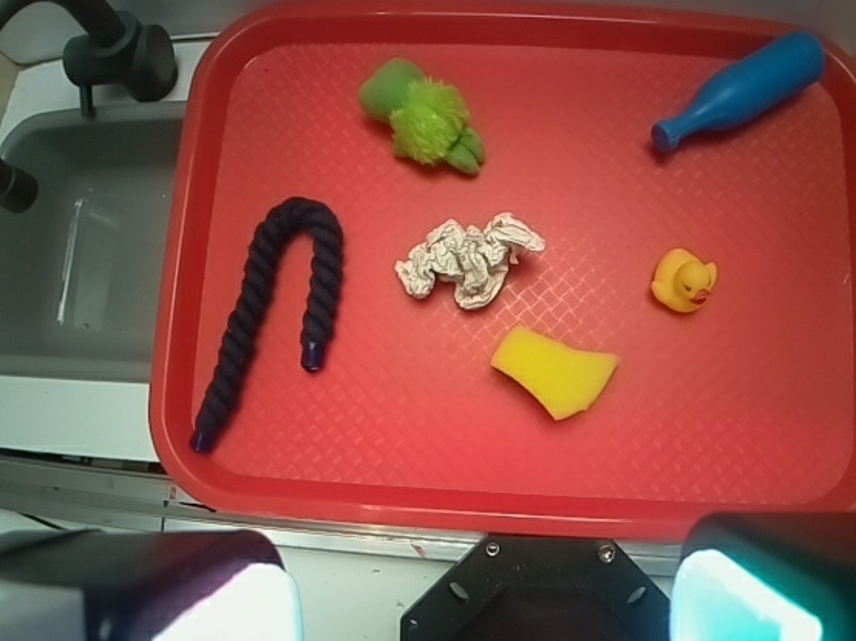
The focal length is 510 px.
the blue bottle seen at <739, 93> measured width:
0.033 m.
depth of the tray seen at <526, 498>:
0.280 m.
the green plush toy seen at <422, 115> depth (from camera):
0.283 m.
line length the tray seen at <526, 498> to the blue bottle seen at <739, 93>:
0.258 m.
